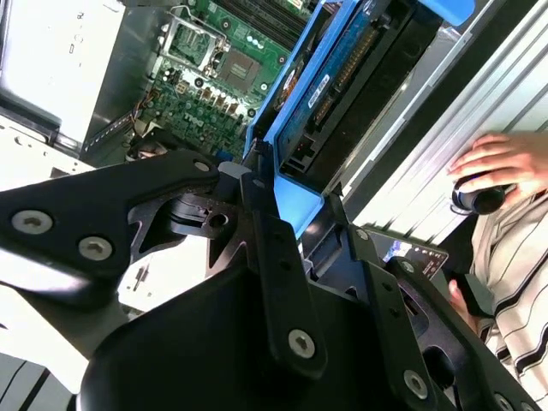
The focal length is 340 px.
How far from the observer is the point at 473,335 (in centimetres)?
9.9

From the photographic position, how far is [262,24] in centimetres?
38.6

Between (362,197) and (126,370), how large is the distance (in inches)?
11.48

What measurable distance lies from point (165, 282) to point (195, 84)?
0.362 meters

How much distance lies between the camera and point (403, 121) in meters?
0.290

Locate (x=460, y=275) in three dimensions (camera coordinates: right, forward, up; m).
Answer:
(0.547, 0.980, -0.210)

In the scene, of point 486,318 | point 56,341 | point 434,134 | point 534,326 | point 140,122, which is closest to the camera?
point 56,341

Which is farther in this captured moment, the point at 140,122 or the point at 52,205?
the point at 140,122

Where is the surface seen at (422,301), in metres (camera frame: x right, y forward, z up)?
(0.048, 0.107, -0.031)

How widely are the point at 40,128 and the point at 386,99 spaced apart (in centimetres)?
30.1

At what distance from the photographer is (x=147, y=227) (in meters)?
0.094

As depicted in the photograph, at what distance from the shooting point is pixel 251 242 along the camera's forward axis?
8.8 cm

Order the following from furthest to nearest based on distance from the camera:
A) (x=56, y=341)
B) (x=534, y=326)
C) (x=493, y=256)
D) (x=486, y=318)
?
(x=486, y=318)
(x=493, y=256)
(x=534, y=326)
(x=56, y=341)

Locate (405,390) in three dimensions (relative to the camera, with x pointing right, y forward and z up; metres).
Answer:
(0.026, 0.066, -0.037)

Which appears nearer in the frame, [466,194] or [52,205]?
[52,205]

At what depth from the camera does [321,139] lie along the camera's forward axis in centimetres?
13.9

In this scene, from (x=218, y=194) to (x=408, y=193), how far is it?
463 mm

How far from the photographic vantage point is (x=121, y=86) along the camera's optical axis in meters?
0.339

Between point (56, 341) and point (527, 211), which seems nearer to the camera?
point (56, 341)

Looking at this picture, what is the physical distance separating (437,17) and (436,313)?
0.327 feet

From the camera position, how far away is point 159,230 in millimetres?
102

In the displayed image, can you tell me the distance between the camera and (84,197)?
0.248 ft

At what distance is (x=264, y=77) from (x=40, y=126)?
24.5cm
